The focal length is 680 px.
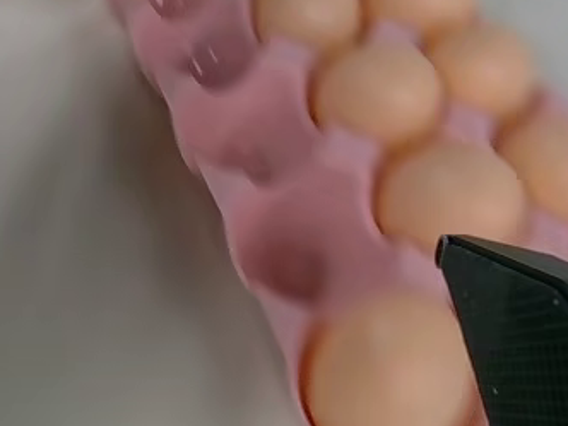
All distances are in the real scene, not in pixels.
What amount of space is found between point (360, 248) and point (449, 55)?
0.088 meters

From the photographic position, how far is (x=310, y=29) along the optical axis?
0.820 ft

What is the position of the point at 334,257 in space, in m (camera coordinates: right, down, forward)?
(0.014, 0.013, 0.201)

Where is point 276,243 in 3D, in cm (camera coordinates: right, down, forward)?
(-0.3, 0.9, 20.1)

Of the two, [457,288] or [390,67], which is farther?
[390,67]

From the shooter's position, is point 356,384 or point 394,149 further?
point 394,149

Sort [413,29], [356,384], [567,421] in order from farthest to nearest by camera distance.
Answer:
[413,29] → [356,384] → [567,421]

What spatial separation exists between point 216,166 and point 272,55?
0.052m

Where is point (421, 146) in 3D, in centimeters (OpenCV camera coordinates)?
(4.2, -2.1, 22.0)

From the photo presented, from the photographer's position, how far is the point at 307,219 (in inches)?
7.99

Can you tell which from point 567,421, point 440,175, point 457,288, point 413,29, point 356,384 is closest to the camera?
point 567,421

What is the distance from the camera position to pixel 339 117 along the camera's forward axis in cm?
22.5

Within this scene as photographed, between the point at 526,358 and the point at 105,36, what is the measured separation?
24.5cm

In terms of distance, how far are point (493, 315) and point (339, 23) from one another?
0.184 meters

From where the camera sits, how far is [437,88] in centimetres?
23.4

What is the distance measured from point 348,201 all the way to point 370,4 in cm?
10.2

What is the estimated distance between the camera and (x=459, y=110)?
0.238m

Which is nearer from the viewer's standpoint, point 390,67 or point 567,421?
point 567,421

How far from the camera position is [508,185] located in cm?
21.2

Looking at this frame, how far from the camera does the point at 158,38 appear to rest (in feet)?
0.810

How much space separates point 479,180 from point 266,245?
0.217ft

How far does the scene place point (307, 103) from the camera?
9.22 inches

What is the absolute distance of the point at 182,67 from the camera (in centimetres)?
25.1
